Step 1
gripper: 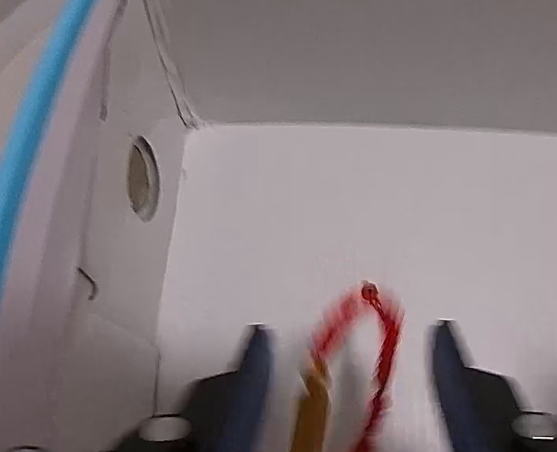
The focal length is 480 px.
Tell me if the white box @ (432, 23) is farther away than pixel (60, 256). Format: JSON {"estimate": true}
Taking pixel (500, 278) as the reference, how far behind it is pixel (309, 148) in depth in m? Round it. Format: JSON {"estimate_m": 0.04}
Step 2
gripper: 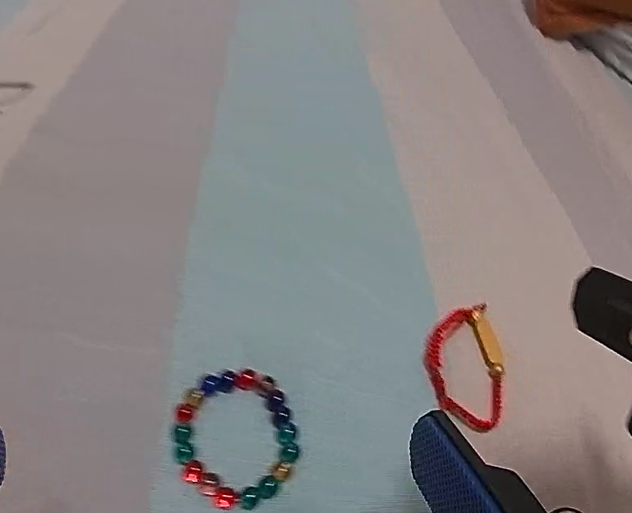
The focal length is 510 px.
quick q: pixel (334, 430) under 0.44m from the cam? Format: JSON {"estimate": true}
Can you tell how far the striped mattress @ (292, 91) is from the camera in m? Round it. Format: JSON {"estimate_m": 0.44}
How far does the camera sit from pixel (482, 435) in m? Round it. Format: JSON {"estimate_m": 0.24}
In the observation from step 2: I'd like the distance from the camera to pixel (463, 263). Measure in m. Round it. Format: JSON {"estimate_m": 0.32}
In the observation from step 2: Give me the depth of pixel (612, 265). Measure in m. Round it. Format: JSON {"estimate_m": 0.36}
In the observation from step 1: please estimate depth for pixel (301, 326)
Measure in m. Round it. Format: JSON {"estimate_m": 0.20}
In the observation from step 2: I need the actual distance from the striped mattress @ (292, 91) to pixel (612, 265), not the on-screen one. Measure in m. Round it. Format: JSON {"estimate_m": 0.31}
